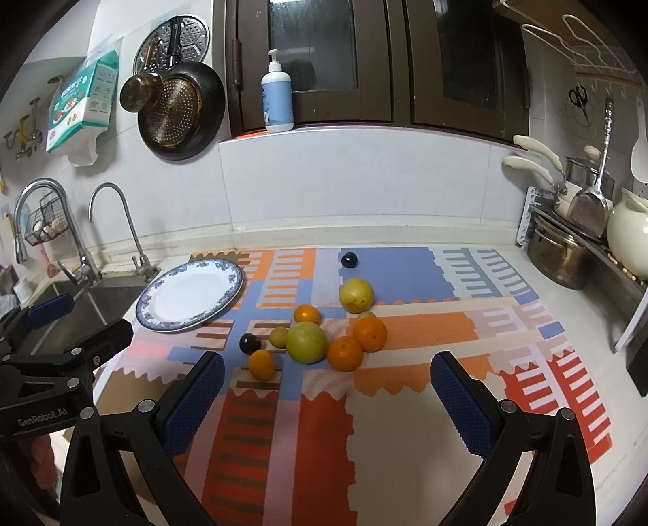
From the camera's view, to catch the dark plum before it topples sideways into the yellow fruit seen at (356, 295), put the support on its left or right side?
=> right
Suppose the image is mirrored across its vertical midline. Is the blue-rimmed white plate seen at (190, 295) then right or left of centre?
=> right
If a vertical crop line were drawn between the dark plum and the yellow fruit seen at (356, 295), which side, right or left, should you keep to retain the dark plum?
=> left
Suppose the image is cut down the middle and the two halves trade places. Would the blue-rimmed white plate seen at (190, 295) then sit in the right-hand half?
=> yes
